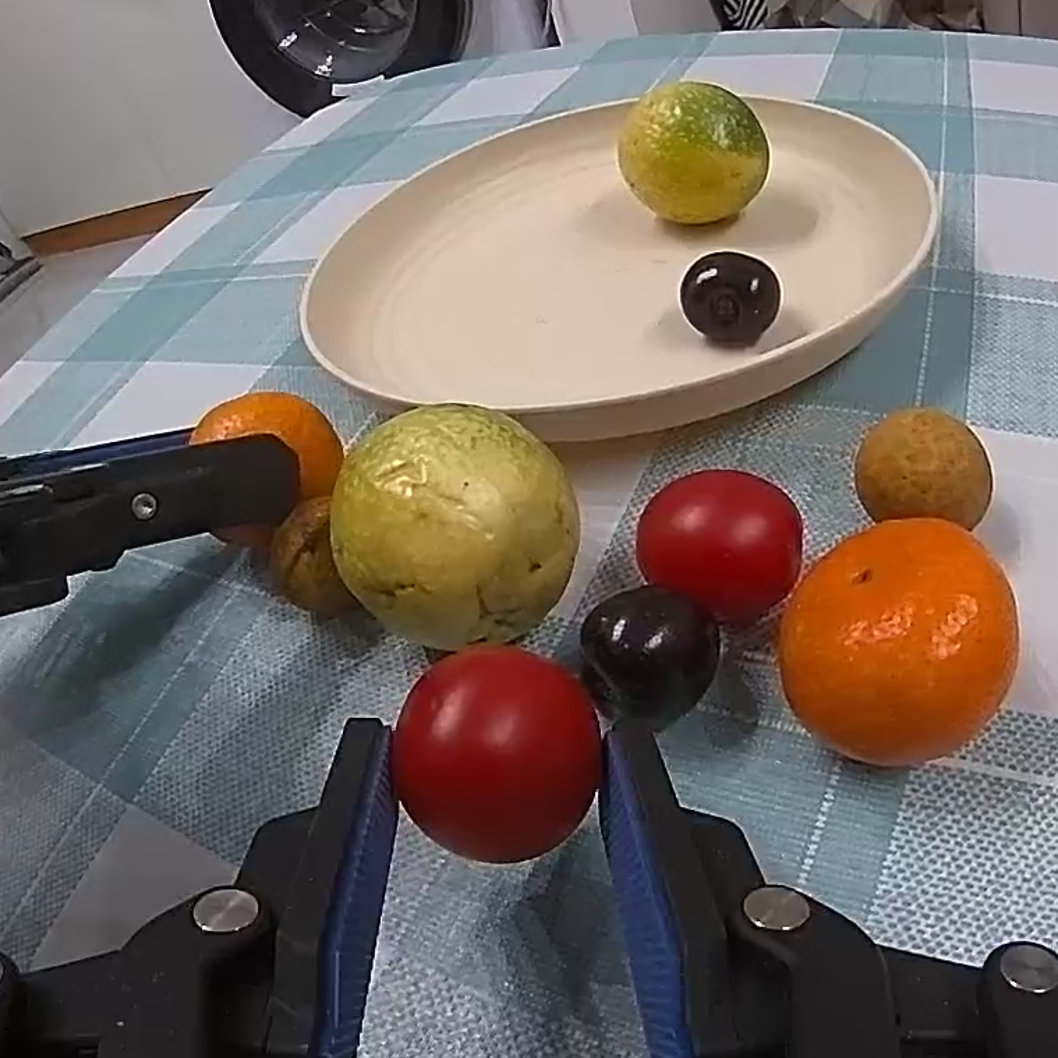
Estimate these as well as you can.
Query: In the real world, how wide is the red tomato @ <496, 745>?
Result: 2.8 cm.
